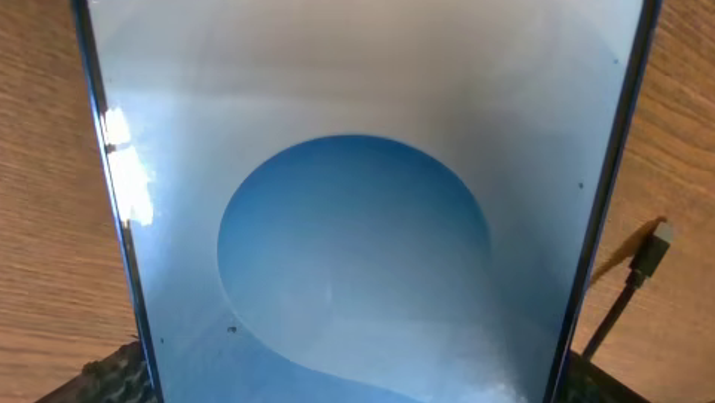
Q1. Tell me the distance from the viewpoint to the surface at (x=629, y=231). Roughly is fine.
A1. 21 cm

Q2. Tell me the distance from the viewpoint to the surface at (x=309, y=205). Roughly is fine.
A2. 7 cm

Q3. Tell me the distance from the viewpoint to the surface at (x=162, y=243). Roughly is fine.
A3. 8 cm

